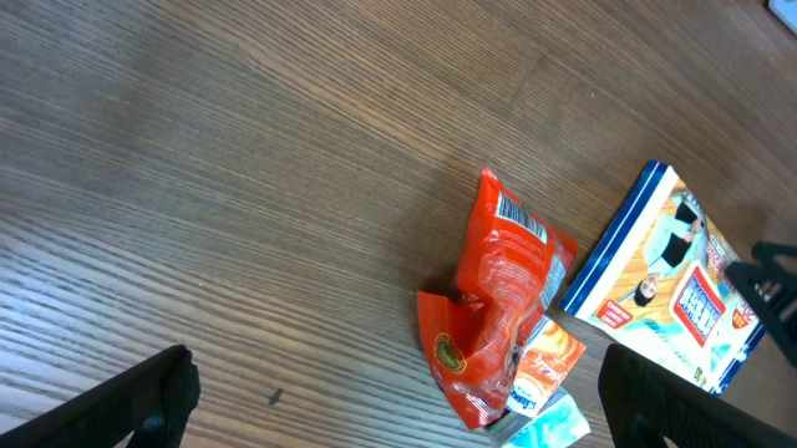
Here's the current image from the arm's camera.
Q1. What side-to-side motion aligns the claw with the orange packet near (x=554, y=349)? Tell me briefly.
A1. Best guess: 0.114 metres to the right.

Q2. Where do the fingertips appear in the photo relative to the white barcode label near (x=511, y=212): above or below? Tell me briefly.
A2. The fingertips appear below the white barcode label near (x=511, y=212) in the photo.

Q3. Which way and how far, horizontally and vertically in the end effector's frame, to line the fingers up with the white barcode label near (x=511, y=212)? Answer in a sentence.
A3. Shift 0.069 metres to the right and 0.030 metres down.

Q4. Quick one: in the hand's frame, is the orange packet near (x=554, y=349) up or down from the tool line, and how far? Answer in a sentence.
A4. The TCP, moving up or down in the gripper frame to center on the orange packet near (x=554, y=349), needs to go 0.139 metres down.

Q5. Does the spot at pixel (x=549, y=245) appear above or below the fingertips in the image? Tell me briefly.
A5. In the image, the spot at pixel (x=549, y=245) is above the fingertips.

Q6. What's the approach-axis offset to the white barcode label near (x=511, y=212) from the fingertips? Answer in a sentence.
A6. I'd say 0.157 metres.

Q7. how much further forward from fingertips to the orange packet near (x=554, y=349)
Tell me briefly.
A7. 0.154 metres or so.

